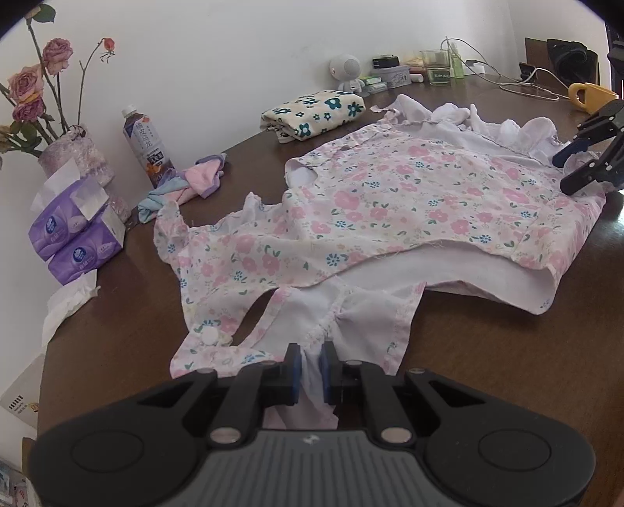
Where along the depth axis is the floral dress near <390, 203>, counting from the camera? 248 mm.
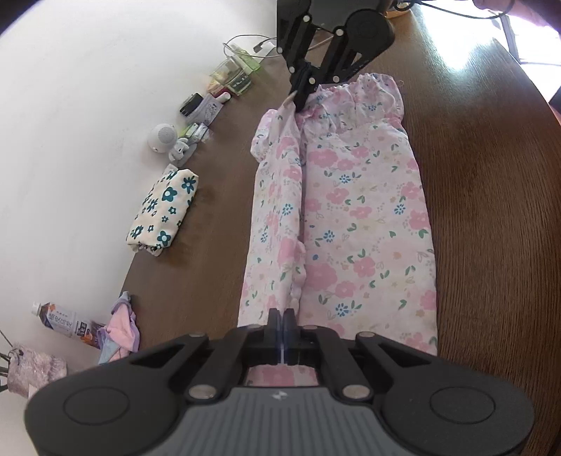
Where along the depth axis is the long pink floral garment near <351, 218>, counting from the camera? 206 mm.
